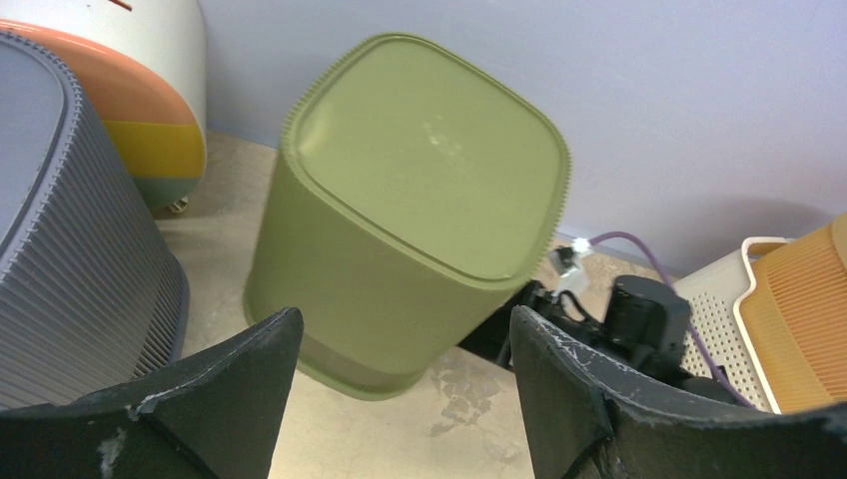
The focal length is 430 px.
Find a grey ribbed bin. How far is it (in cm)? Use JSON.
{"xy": [92, 278], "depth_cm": 25.7}
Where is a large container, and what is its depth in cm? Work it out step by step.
Position in the image: (419, 184)
Endpoints: (290, 114), (493, 310)
Span in pixels = sqrt((493 - 290)^2 + (310 - 114)^2) = 282 px
Real span: about 18.6 cm
Distance from the camera = focal length * real span / span in pixels = 430 * 18.6 / 282 = 28.4 cm
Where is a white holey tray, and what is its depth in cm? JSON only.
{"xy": [715, 288], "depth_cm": 58.9}
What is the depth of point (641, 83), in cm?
49.3
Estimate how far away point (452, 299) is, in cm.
28.6
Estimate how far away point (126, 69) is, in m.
0.33
